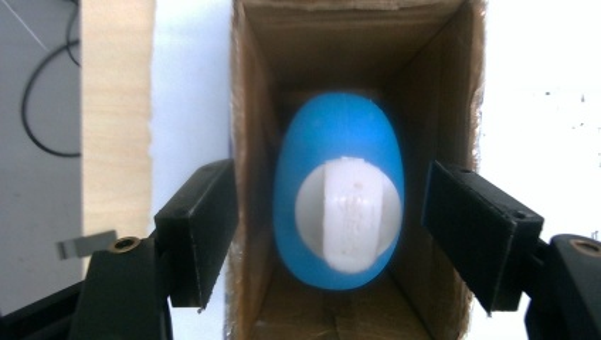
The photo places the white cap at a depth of 87 millimeters.
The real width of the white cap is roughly 32 millimeters.
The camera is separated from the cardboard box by 172 millimeters.
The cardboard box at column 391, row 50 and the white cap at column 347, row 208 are 121 millimeters apart.
